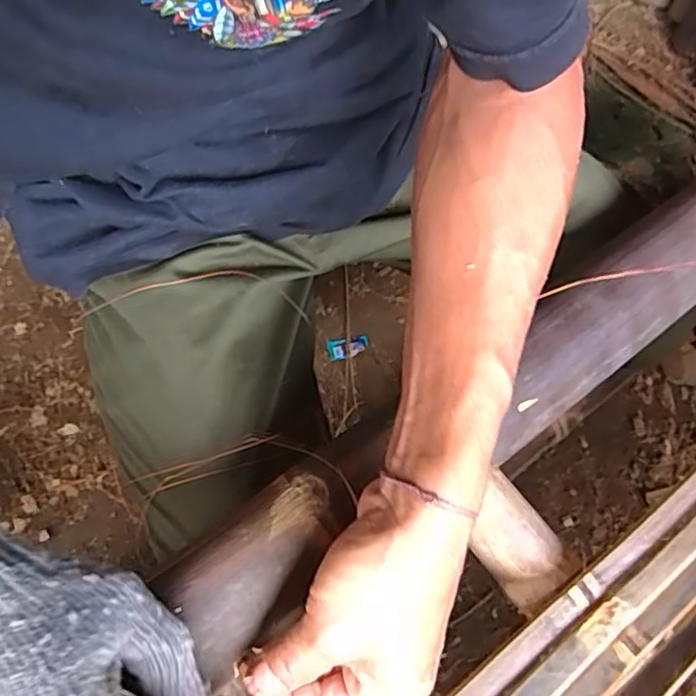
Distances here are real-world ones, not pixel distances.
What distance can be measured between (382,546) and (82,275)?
299mm

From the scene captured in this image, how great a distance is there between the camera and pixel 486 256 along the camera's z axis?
10.87 inches

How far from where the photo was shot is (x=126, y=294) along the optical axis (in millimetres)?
428

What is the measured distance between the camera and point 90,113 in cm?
34.7

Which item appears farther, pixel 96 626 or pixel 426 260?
pixel 426 260

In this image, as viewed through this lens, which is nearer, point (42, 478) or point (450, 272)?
point (450, 272)

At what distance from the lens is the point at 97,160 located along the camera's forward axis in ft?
1.208

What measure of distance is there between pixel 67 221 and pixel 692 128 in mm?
890

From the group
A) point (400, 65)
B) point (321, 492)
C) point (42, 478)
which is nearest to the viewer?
point (321, 492)

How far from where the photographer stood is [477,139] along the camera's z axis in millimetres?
286

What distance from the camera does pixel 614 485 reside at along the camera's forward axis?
0.696 m

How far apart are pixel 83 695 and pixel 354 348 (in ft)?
1.761

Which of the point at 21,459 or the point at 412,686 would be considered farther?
the point at 21,459

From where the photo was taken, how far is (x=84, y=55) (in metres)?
0.289

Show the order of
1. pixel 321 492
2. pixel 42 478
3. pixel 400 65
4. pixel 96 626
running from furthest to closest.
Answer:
pixel 42 478
pixel 400 65
pixel 321 492
pixel 96 626

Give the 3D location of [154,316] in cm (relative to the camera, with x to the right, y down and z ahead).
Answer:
(-12.7, -2.1, 41.9)

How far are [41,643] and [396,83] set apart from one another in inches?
15.88

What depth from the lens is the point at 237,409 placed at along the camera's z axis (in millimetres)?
416

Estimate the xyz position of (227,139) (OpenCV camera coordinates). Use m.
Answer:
(-0.082, -0.141, 0.432)

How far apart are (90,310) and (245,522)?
21.4 centimetres

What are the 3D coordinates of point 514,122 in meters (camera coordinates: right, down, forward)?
(0.073, -0.099, 0.279)

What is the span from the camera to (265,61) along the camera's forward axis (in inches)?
14.44

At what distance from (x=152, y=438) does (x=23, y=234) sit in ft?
0.551
